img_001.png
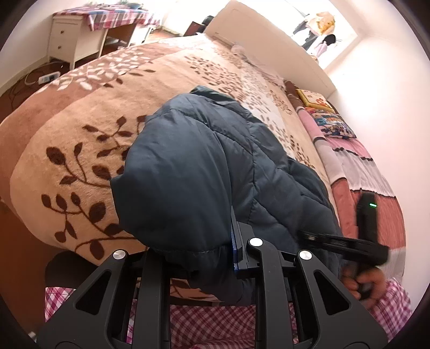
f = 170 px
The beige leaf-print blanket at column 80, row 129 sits 17.4 cm from the camera.
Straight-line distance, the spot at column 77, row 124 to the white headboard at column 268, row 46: 200.9 cm.
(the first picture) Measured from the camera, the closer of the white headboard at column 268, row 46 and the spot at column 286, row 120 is the spot at column 286, row 120.
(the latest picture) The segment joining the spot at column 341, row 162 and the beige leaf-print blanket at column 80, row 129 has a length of 117.7 cm.
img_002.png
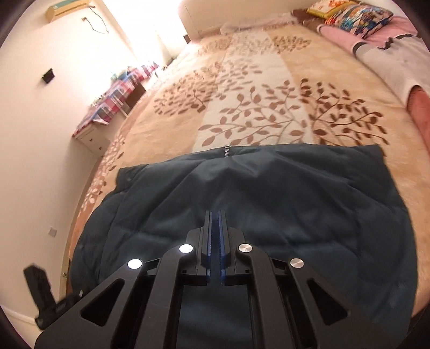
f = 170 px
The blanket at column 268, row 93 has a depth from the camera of 37.0 cm.
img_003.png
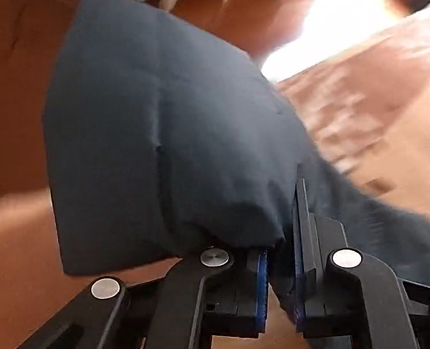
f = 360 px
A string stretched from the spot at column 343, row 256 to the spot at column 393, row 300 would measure 1.9 cm.
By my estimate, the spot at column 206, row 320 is 7.7 cm from the camera.
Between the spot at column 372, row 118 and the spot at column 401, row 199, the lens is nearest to the spot at column 401, row 199.
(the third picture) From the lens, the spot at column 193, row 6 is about 139.1 cm away.
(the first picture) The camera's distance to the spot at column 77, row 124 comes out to 17.3 cm.
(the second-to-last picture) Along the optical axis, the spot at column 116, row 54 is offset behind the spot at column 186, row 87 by 107.9 cm.
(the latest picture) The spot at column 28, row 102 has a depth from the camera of 90.0 cm.
